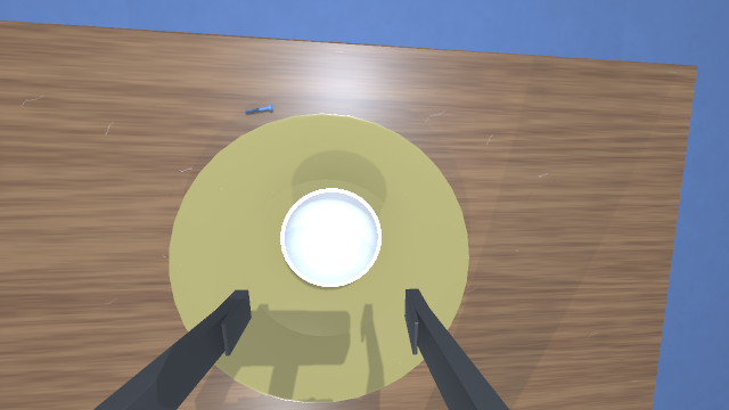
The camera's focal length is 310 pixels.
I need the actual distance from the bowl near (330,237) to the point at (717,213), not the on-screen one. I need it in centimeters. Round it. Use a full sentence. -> The distance of the bowl near (330,237) from the point at (717,213) is about 151 cm.
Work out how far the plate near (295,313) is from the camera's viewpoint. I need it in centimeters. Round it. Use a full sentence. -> In this image, the depth of the plate near (295,313) is roughly 29 cm.
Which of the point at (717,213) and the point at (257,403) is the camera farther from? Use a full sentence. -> Of the two, the point at (717,213) and the point at (257,403), the farther is the point at (717,213).
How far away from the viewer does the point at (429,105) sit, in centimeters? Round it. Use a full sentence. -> The point at (429,105) lies at roughly 29 cm from the camera.
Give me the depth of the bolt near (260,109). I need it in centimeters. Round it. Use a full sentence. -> The camera sees the bolt near (260,109) at a depth of 27 cm.
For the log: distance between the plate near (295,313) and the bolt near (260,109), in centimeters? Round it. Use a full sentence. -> The vector from the plate near (295,313) to the bolt near (260,109) has a length of 19 cm.
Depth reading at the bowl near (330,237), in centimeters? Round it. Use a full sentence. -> The distance from the camera to the bowl near (330,237) is 29 cm.
